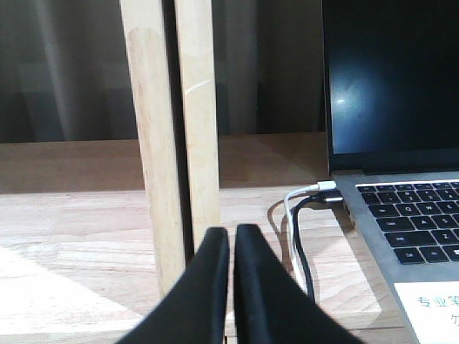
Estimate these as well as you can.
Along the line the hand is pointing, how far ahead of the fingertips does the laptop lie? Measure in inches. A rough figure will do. 14
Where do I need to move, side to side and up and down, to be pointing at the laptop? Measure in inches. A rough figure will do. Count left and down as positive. [-8, -1]
